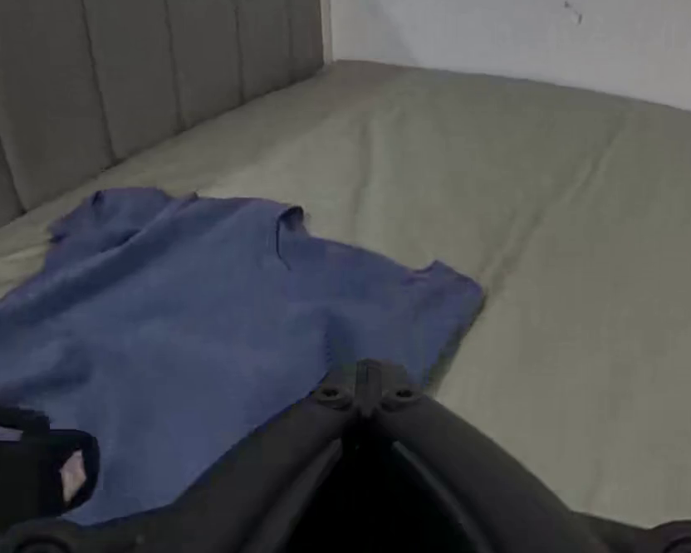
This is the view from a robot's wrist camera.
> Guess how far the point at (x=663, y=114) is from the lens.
about 29in
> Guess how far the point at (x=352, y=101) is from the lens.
about 32in
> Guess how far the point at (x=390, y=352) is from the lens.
about 14in
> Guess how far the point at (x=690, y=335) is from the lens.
about 13in
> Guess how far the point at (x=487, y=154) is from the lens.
about 24in
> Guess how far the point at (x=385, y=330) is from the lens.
about 15in
